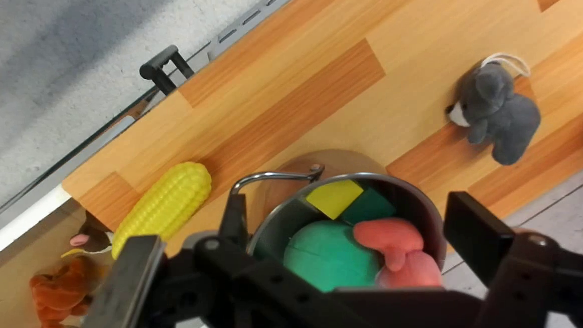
* **measured depth of the tape measure:** Not in view.
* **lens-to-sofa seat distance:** Not found.
* **pixel of the corn:** (168, 200)
* **the spot at pixel (423, 104) distance from lens:** 27 centimetres.
